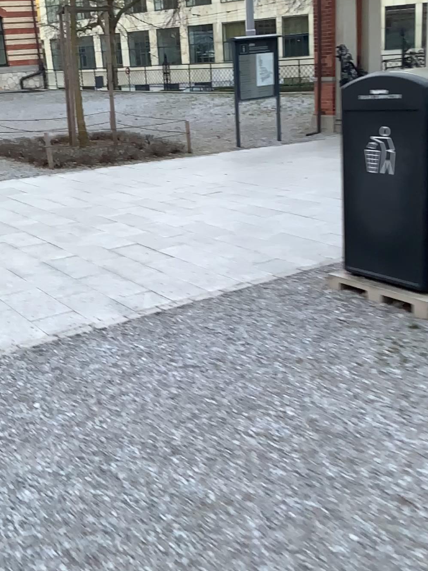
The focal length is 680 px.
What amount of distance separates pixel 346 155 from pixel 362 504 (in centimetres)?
244

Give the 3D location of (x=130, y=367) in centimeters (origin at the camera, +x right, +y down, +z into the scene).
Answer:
(-43, 43, 355)

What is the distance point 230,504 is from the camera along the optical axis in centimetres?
247

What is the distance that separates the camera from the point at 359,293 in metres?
4.48

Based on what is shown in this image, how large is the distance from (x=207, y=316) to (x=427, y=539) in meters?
2.16

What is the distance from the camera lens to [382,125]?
13.0 feet

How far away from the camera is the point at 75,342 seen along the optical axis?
393 centimetres

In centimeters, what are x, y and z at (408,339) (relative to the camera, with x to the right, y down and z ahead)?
(105, 29, 377)

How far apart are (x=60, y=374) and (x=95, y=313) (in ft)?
2.79

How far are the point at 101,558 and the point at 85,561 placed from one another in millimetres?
51

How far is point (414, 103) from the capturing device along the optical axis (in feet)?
12.4

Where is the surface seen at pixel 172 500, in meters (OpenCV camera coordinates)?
(-0.15, 0.76, 2.50)

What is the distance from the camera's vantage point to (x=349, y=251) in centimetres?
453

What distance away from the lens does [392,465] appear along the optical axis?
8.79ft

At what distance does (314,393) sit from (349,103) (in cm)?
187

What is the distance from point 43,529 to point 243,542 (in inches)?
26.5

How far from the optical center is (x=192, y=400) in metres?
3.19

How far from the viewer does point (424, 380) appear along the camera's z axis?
332 centimetres
